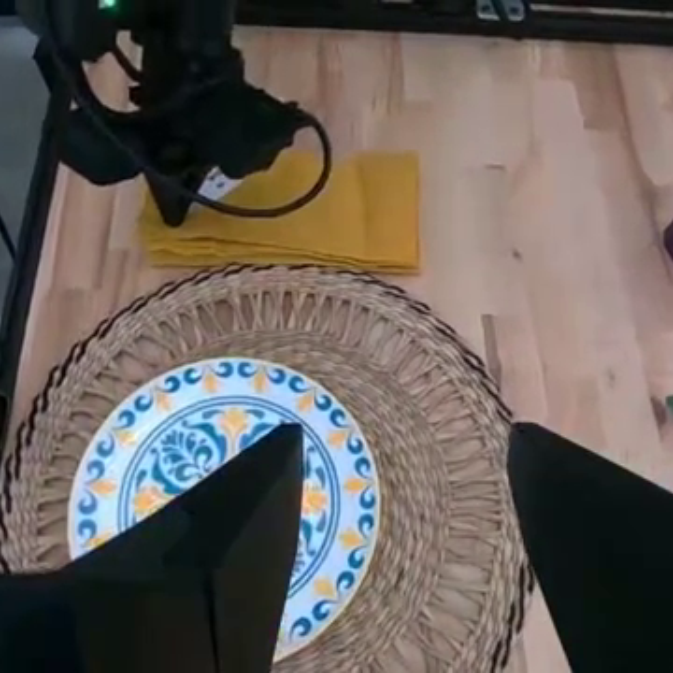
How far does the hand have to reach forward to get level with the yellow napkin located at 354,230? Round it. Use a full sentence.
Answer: Moving straight along its axis, the tool tip reaches the level of the yellow napkin located at 354,230 after 17 inches.
